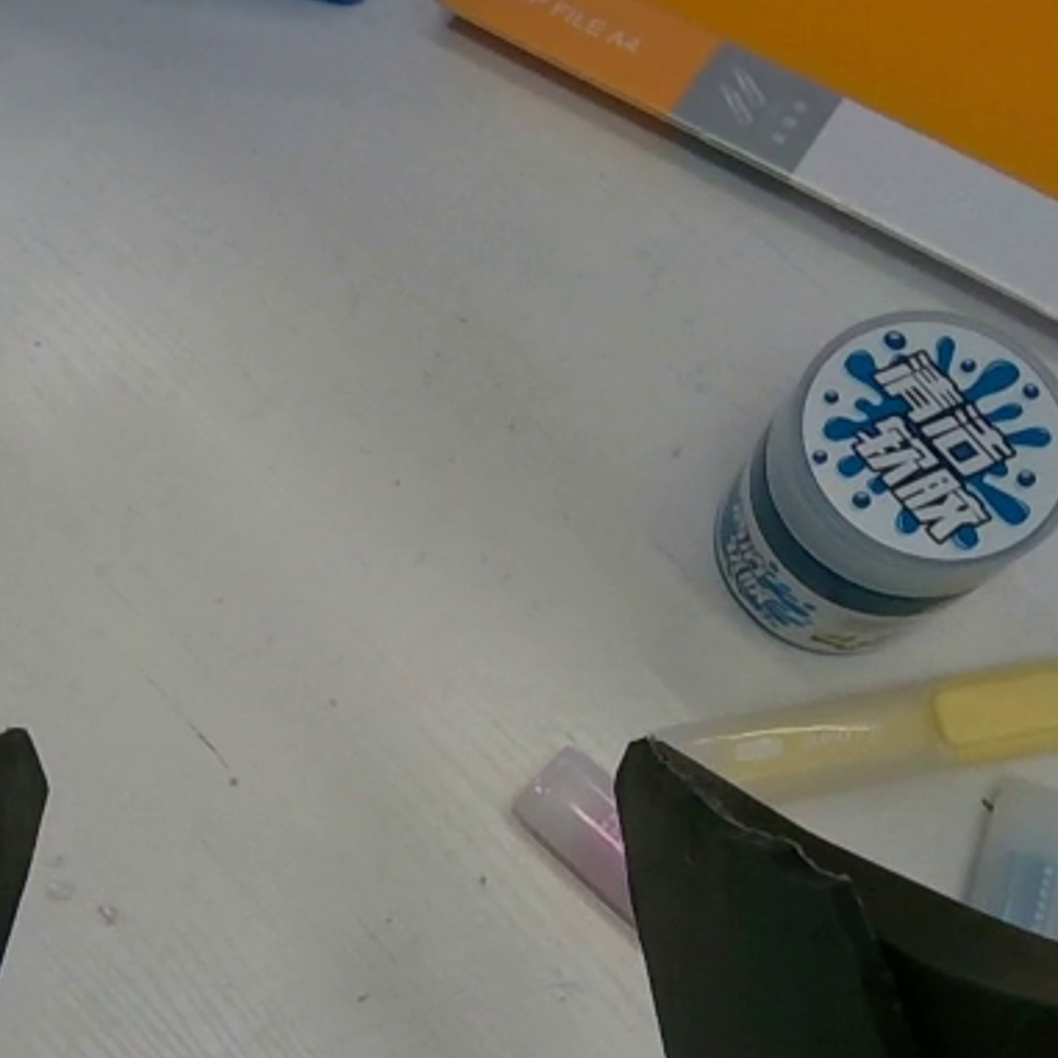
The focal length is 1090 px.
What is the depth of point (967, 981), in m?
0.069
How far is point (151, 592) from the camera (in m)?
0.315
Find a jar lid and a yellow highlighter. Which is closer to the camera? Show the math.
Jar lid: pixel (923, 448), depth ≈ 23.9 cm
Yellow highlighter: pixel (1034, 709), depth ≈ 27.4 cm
Compare the depths: 23.9 < 27.4
Closer to the camera: jar lid
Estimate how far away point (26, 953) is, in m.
0.290
